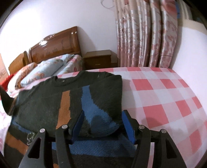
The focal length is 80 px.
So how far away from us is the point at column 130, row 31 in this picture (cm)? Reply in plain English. From the lens, the point at column 130, row 31 is about 57.0cm away.
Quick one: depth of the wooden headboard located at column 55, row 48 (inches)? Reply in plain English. Seen from the camera, the wooden headboard located at column 55, row 48 lies at a depth of 49.7in.
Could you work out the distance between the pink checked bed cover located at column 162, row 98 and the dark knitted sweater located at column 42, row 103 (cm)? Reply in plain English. The distance separating the pink checked bed cover located at column 162, row 98 and the dark knitted sweater located at column 42, row 103 is roughly 34.2cm.
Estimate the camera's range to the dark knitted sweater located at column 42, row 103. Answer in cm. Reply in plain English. Measured from the camera, the dark knitted sweater located at column 42, row 103 is 18.8cm away.
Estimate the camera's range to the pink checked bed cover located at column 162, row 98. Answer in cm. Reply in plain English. Along the camera's viewing axis, the pink checked bed cover located at column 162, row 98 is 17.1cm out.
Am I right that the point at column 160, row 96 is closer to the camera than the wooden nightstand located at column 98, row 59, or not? Yes
